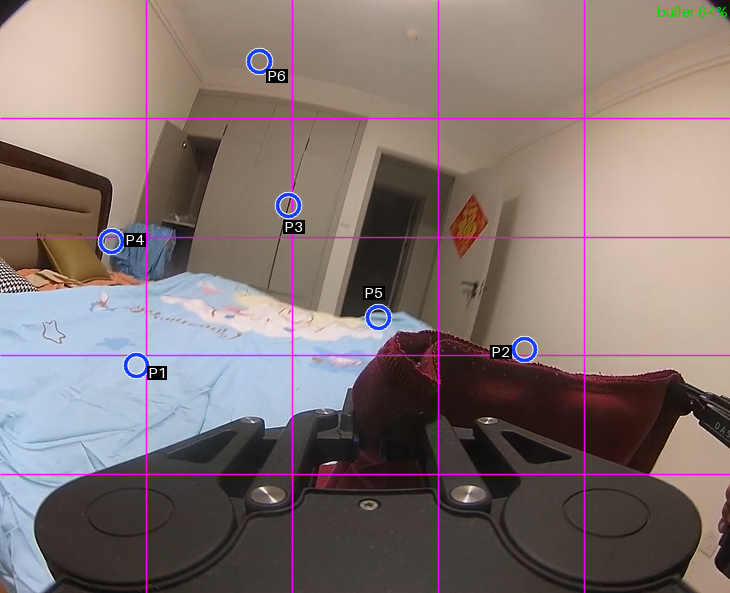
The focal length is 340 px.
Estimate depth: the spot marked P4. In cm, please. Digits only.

210

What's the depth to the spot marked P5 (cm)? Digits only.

190

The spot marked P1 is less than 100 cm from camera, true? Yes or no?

Yes

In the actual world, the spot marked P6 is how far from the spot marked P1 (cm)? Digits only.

319

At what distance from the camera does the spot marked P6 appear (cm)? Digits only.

246

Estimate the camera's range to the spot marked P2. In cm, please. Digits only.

234

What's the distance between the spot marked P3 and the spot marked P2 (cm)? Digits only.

235

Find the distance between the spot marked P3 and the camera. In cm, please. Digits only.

294

